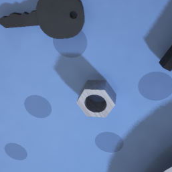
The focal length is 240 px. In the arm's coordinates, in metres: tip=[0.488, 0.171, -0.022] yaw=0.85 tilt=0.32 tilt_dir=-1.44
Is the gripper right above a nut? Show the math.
Nut: pixel (95, 106)
Where the gripper would land: (91, 87)
Gap right in the picture ≈ 0.004 m
Gap up in the picture ≈ -0.010 m
Picture right, in the arm's axes = (cos(yaw), sin(yaw)) = (cos(0.85), sin(0.85)) = (0.660, 0.751)
Picture up, in the arm's axes = (-sin(yaw), cos(yaw)) = (-0.751, 0.660)
Move = gap right × picture right + gap up × picture up = 0.004 × (0.660, 0.751) + (-0.010) × (-0.751, 0.660) = (0.010, -0.004) m
New position = tip + move = (0.488, 0.171) + (0.010, -0.004) = (0.498, 0.167) m
Distance to move = √(0.010² + (-0.004)²) = 0.011 m
Lined up (within 0.02 m)? 0.011 < 0.02, so yes
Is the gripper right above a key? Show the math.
Key: pixel (51, 15)
Where the gripper would land: (91, 87)
Gap right in the picture ≈ -0.021 m
Gap up in the picture ≈ 0.042 m
Picture right, in the arm's axes = (cos(yaw), sin(yaw)) = (cos(0.85), sin(0.85)) = (0.660, 0.751)
Picture up, in the arm's axes = (-sin(yaw), cos(yaw)) = (-0.751, 0.660)
Move = gap right × picture right + gap up × picture up = -0.021 × (0.660, 0.751) + 0.042 × (-0.751, 0.660) = (-0.045, 0.012) m
New position = tip + move = (0.488, 0.171) + (-0.045, 0.012) = (0.443, 0.183) m
Distance to move = √((-0.045)² + 0.012²) = 0.047 m
Lined up (within 0.02 m)? 0.047 ≥ 0.02, so no
